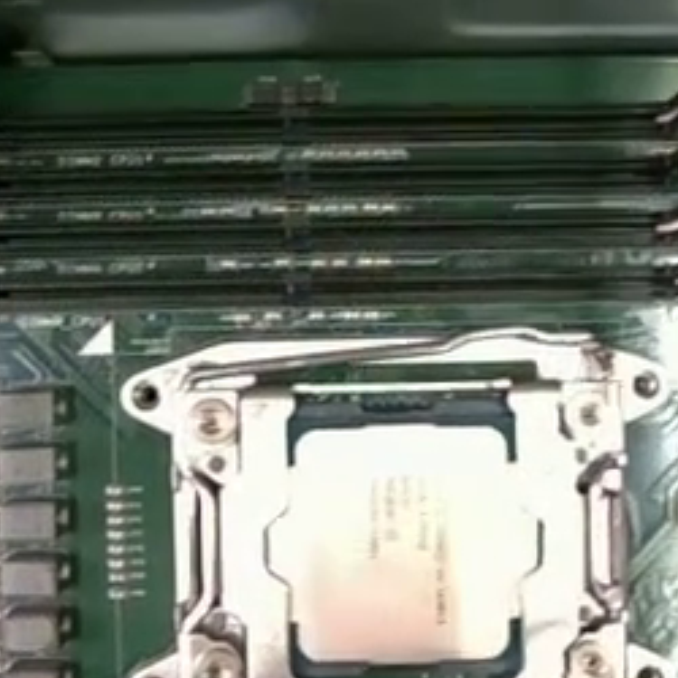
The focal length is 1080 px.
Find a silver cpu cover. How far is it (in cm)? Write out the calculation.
Pixel: (402, 516)
Opposite edges: (178, 541), (623, 528)
Span in pixels = sqrt((623 - 178)^2 + (541 - 528)^2) = 445 px
Actual span ≈ 8.3 cm
Distance = focal length * actual span / span in pixels = 1080 * 8.3 / 445 = 20.1 cm
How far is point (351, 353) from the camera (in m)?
0.202
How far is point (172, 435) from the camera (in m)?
0.204
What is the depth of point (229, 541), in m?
0.199
